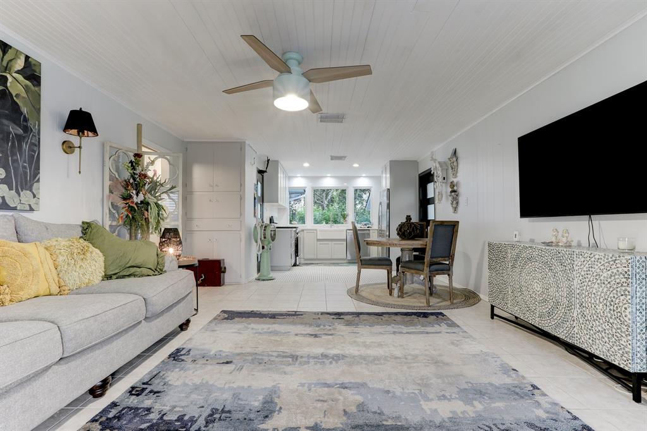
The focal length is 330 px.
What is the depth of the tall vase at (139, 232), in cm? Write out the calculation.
Endpoints: (128, 231), (151, 231)
True span ≈ 23.5 cm
Span in the image = 151 − 128 = 23 px
Distance from the camera = focal length × true span ÷ span in the image = 330 × 23.5 ÷ 23 = 337.2 cm
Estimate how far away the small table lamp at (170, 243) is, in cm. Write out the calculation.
Endpoints: (177, 227), (177, 258)
True span ≈ 34.8 cm
Span in the image = 258 − 227 = 31 px
Distance from the camera = focal length × true span ÷ span in the image = 330 × 34.8 ÷ 31 = 370.5 cm
